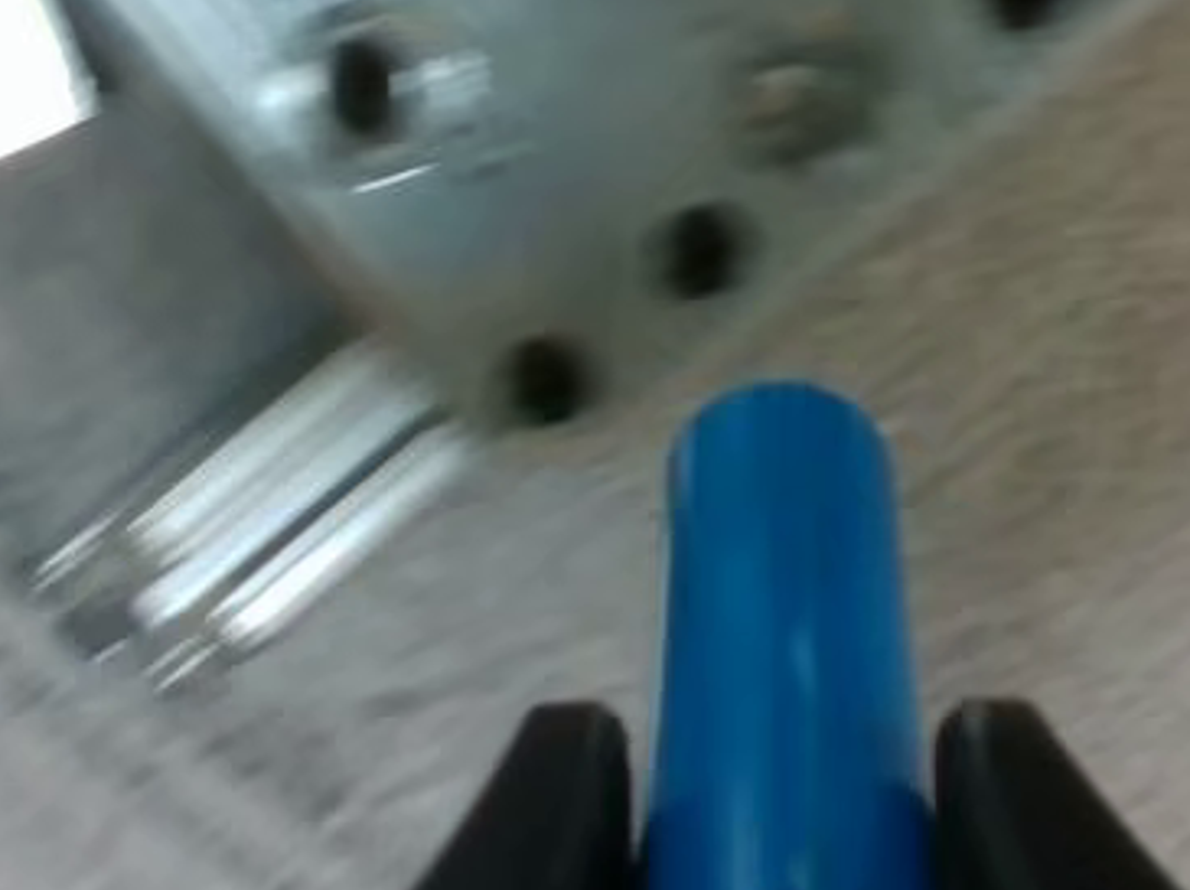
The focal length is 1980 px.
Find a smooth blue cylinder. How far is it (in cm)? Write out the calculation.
Pixel: (790, 810)
Opposite edges: (663, 707), (914, 707)
Span in the image = 914 - 663 = 251 px
Actual span ≈ 1.4 cm
Depth = focal length · actual span / span in the image = 1980 · 1.4 / 251 = 11.0 cm
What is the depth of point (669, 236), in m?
0.219
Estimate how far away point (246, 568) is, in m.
0.252
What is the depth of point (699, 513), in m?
0.128
